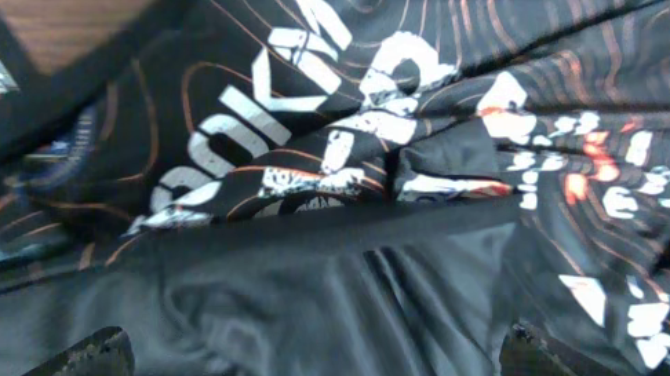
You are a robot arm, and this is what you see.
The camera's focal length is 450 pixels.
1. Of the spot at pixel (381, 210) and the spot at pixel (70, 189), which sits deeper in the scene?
The spot at pixel (381, 210) sits farther back.
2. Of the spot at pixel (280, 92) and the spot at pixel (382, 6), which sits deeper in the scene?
The spot at pixel (382, 6) sits farther back.
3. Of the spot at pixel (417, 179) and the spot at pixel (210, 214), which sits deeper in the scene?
The spot at pixel (417, 179) sits farther back.
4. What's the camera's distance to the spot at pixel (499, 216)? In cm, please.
20.3 cm or so.
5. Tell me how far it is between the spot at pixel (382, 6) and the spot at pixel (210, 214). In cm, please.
Just about 11.9 cm.
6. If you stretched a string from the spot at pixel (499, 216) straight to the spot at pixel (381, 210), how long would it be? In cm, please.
Estimated: 5.8 cm.
